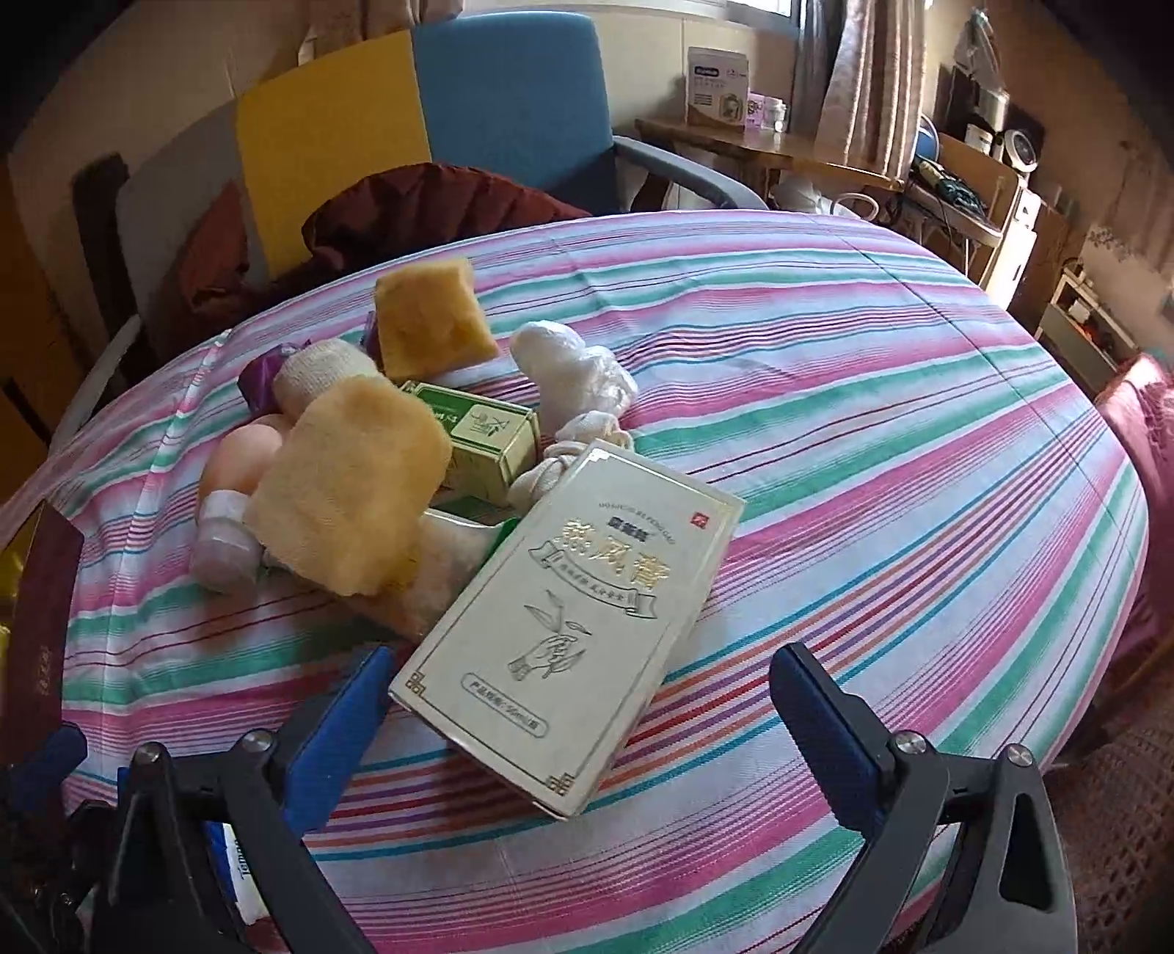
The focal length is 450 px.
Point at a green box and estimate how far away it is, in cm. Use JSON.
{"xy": [485, 434], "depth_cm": 17.2}
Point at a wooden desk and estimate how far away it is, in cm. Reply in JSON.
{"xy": [793, 155], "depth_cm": 62.1}
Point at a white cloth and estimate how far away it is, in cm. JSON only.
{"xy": [573, 368], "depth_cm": 19.6}
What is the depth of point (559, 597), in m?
0.110
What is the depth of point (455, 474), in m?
0.184
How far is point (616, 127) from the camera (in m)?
0.879
